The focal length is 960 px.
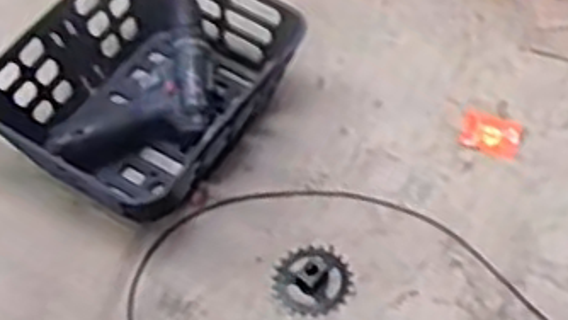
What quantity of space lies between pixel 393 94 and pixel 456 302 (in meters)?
0.30

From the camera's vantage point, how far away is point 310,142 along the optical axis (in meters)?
1.17

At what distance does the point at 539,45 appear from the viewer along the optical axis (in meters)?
1.25

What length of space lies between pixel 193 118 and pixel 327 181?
17.3 cm

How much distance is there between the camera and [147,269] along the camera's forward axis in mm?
1074

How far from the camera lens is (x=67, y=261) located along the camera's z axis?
1078 mm

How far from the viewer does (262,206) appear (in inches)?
44.28

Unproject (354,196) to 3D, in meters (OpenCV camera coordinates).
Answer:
(0.084, 0.043, 1.128)

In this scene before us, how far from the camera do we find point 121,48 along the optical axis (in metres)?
1.23

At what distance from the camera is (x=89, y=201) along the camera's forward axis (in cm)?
112.0

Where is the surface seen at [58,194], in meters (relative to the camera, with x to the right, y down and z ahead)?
(-0.257, 0.042, 1.129)

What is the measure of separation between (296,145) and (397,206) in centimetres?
14.5

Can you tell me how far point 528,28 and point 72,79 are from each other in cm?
58.8

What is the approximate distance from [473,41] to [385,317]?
16.69 inches

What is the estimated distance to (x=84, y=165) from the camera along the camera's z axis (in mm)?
1124

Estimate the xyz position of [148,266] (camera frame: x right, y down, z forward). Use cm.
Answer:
(-14.9, 11.9, 107.6)

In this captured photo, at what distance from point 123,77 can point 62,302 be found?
323 millimetres

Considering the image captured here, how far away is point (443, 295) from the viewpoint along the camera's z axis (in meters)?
1.04
